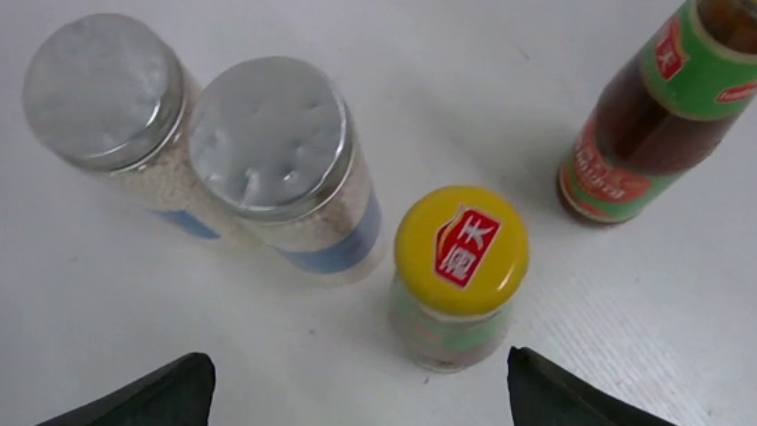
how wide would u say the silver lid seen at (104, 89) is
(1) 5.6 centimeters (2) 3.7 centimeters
(1) 5.6 centimeters
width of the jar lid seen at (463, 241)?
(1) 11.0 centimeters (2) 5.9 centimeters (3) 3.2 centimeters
(3) 3.2 centimeters
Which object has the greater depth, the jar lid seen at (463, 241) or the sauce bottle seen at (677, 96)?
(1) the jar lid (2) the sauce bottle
(2) the sauce bottle
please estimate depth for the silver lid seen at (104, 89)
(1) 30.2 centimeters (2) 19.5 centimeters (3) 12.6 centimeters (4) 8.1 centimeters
(2) 19.5 centimeters
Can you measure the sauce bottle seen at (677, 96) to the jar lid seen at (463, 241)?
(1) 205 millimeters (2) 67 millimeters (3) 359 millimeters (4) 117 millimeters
(4) 117 millimeters
